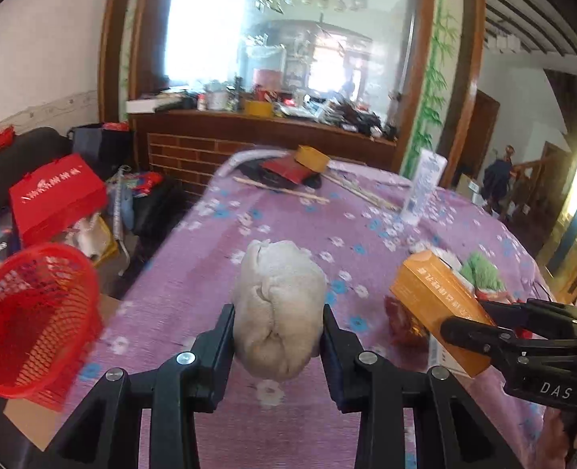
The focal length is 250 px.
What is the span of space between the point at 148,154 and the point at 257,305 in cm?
122.4

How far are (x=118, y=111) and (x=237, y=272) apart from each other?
4.544ft

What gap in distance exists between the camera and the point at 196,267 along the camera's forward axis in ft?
0.92

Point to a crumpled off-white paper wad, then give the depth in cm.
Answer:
[279, 301], 8.9 cm

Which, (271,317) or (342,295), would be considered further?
(342,295)

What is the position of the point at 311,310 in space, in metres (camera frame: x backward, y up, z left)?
(-0.094, -0.030, -0.009)

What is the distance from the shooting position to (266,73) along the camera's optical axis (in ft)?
3.10

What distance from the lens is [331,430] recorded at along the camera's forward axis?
0.491 feet

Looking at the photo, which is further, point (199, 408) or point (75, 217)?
point (75, 217)

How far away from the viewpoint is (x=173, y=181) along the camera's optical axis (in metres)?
0.97

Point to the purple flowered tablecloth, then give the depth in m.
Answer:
(279,441), 0.137 m

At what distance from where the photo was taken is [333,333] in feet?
0.31

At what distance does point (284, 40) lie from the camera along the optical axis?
86.5 cm

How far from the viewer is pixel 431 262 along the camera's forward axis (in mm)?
173

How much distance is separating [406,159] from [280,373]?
1.17 meters

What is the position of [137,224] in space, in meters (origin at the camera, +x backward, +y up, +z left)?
(-0.786, 0.045, 0.554)

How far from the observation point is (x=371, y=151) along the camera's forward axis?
873mm

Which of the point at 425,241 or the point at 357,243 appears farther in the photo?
the point at 425,241

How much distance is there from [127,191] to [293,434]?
1002 mm

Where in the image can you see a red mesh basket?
(31, 321)
